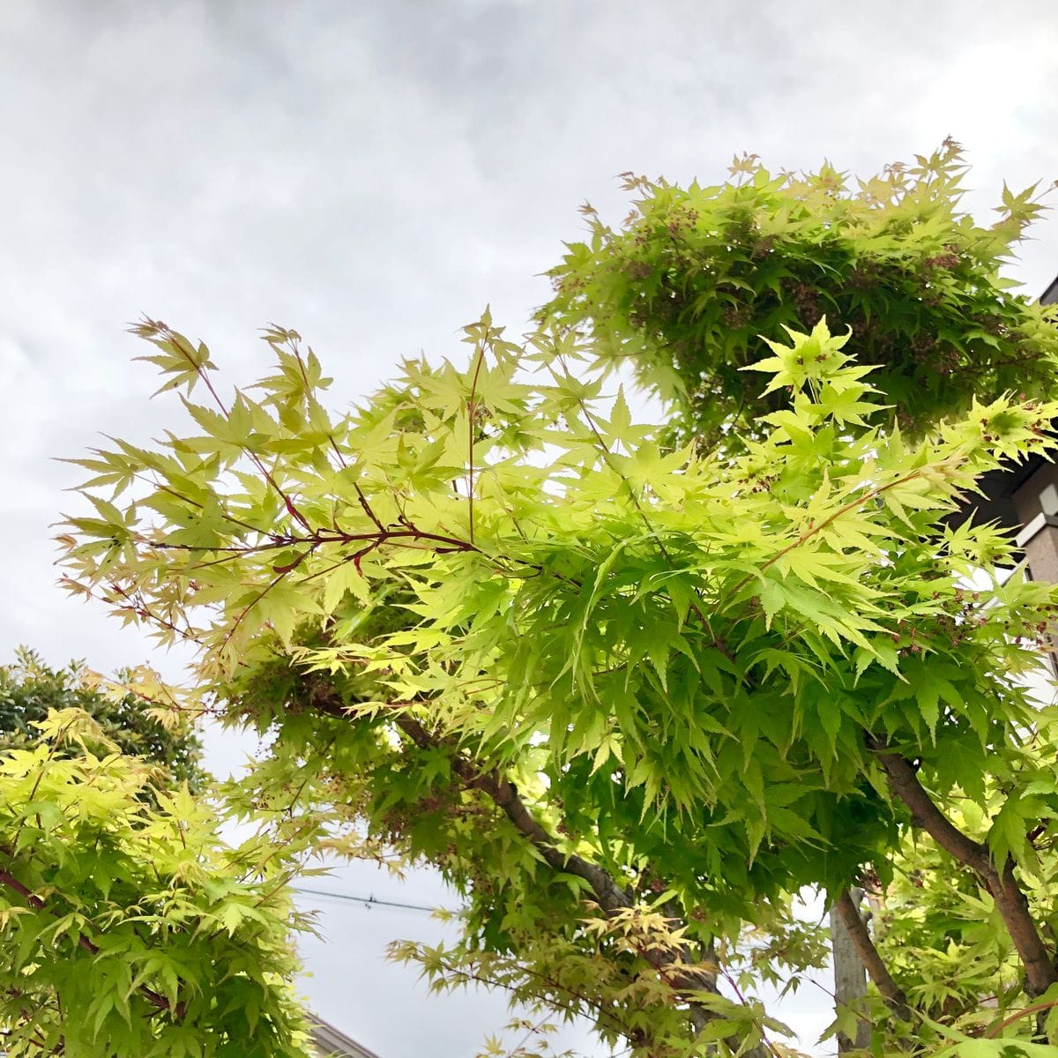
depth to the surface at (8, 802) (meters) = 1.51
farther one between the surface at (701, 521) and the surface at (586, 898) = surface at (586, 898)
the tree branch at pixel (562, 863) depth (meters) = 1.99
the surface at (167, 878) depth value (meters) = 1.58
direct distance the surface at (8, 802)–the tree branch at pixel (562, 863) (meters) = 0.87
